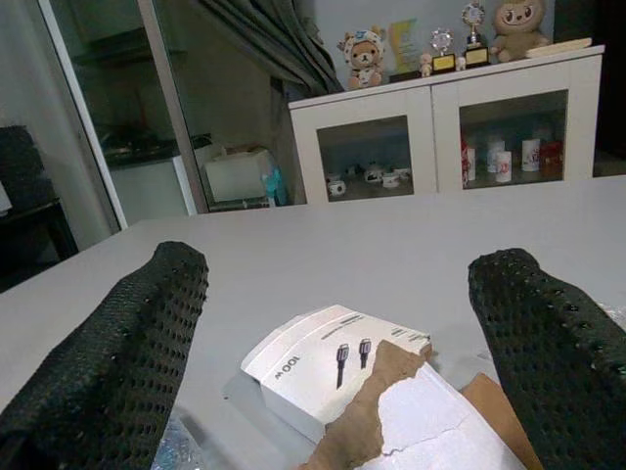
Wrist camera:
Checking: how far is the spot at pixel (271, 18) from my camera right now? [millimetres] The spot at pixel (271, 18) sits about 1216 millimetres away.
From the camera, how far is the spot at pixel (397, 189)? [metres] Roughly 1.050 metres.
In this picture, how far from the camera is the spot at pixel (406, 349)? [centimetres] The camera is 25.7 centimetres from the spot at pixel (406, 349).
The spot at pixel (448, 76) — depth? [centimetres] About 92.4 centimetres.
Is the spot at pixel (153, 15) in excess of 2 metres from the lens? no
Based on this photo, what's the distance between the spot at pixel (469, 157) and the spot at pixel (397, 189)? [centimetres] They're about 19.4 centimetres apart.
